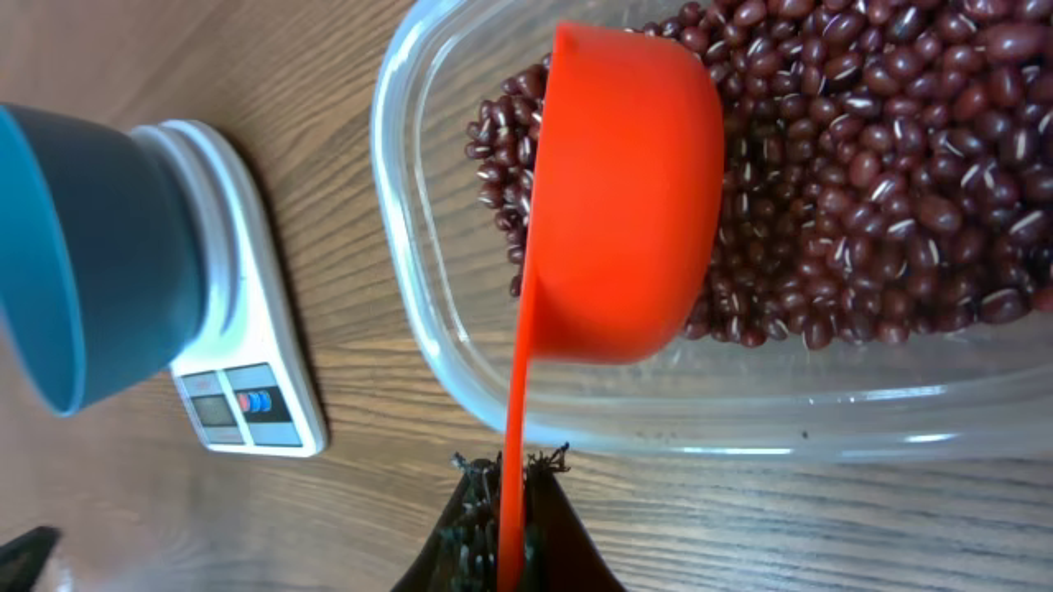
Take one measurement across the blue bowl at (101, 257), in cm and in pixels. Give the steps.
True span ≈ 14.0 cm
Opposite edges: (102, 127), (102, 398)
Span in pixels = 398 − 127 = 271 px
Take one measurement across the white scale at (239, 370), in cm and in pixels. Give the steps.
True span ≈ 21.4 cm
Opposite edges: (170, 122), (263, 454)
Span in pixels = √((263 − 170)² + (454 − 122)²) = 345 px
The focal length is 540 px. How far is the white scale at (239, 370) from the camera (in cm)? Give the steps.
Depth = focal length × true span / span in pixels = 540 × 21.4 / 345 = 33.5 cm
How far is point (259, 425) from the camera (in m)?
0.340
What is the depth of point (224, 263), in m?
0.296
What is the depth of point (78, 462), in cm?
70.0
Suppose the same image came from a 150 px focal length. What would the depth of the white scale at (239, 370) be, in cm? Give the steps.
Depth = focal length × true span / span in pixels = 150 × 21.4 / 345 = 9.3 cm
